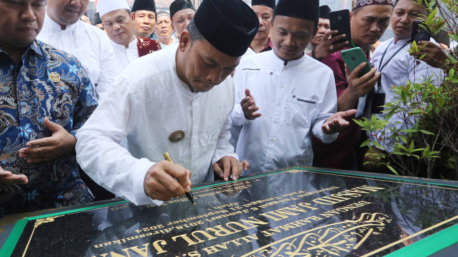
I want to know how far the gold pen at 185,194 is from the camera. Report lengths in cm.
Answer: The range from the camera to the gold pen at 185,194 is 104.2cm.
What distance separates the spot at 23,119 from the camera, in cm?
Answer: The camera sees the spot at 23,119 at a depth of 112.8cm.
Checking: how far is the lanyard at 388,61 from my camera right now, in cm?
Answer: In camera coordinates, the lanyard at 388,61 has a depth of 182.1cm.
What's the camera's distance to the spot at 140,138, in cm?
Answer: The depth of the spot at 140,138 is 124.6cm.
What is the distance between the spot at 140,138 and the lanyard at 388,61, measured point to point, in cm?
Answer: The distance separating the spot at 140,138 and the lanyard at 388,61 is roughly 126.6cm.
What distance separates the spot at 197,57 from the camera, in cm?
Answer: The spot at 197,57 appears at a camera distance of 112.0cm.
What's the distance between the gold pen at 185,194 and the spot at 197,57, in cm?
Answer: The vector from the gold pen at 185,194 to the spot at 197,57 has a length of 38.0cm.
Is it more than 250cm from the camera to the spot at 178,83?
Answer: No
